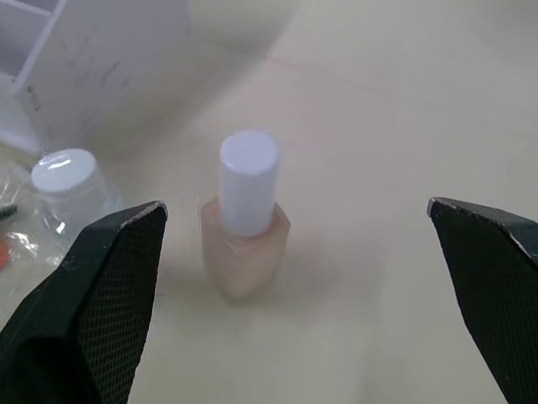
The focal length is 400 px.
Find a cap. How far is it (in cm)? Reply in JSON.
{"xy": [248, 152], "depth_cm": 14.9}
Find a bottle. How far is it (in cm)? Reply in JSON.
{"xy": [244, 225], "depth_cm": 16.6}
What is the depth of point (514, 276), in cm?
6.9
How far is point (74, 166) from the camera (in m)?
0.143
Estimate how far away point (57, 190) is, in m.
0.137
